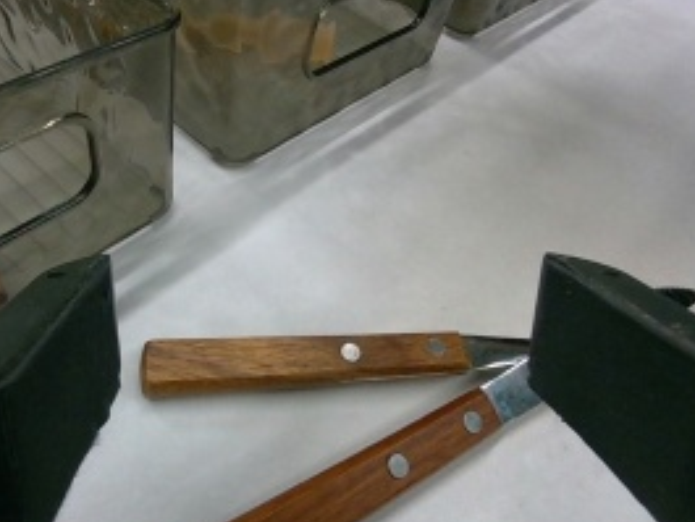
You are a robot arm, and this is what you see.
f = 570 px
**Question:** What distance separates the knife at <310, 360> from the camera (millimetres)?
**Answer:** Approx. 169 mm.

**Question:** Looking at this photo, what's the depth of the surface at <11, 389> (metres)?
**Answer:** Approx. 0.060 m.

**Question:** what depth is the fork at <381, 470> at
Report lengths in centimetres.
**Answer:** Approx. 15.3 cm.

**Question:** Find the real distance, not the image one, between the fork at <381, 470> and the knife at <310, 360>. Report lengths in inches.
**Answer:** Approx. 1.4 in.

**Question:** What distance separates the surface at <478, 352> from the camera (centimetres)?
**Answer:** Approx. 18.6 cm.

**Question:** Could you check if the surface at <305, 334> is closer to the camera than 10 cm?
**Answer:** No.

